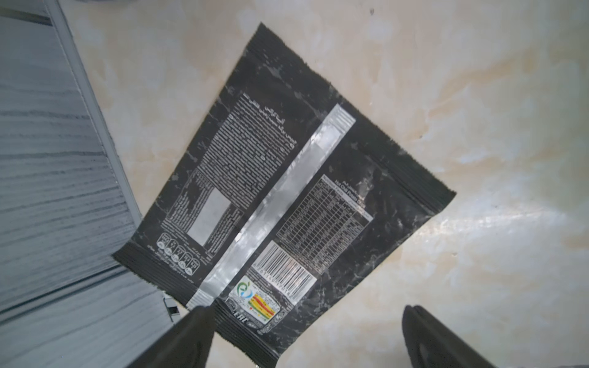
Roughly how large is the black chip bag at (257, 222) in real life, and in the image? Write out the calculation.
Actual size ≈ 19.8 cm
Opposite edges: (185, 305), (357, 110)
Size in pixels = √((357 − 185)² + (305 − 110)²) = 260 px
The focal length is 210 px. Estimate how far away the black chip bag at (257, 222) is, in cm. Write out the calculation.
Depth = focal length × actual size ÷ size in pixels = 210 × 19.8 ÷ 260 = 16.0 cm
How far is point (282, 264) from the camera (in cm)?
15.9
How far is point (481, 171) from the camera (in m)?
0.125
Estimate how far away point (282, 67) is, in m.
0.129
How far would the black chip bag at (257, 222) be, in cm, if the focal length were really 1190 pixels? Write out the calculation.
Depth = focal length × actual size ÷ size in pixels = 1190 × 19.8 ÷ 260 = 90.6 cm
